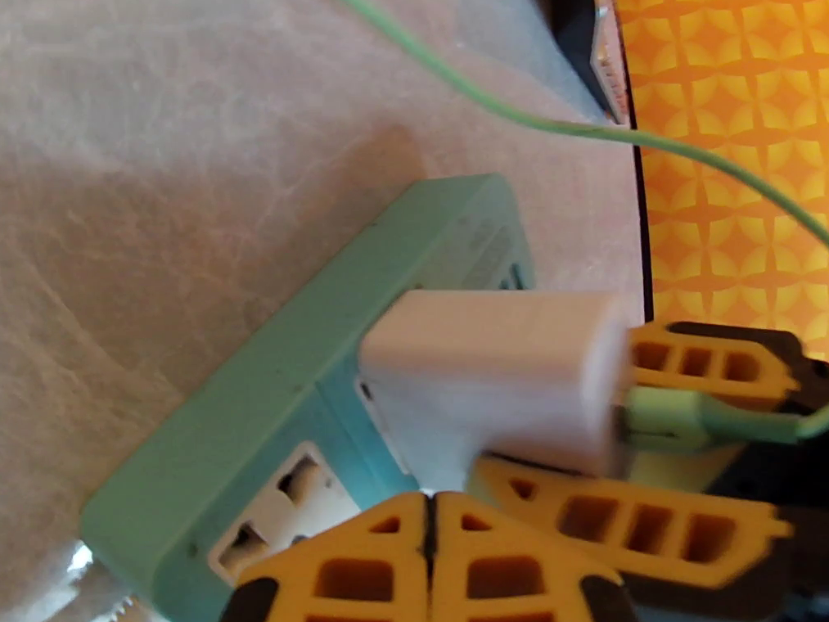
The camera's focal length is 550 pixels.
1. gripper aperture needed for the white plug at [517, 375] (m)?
0.033
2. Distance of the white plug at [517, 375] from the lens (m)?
0.093
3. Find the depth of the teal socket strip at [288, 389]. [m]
0.104
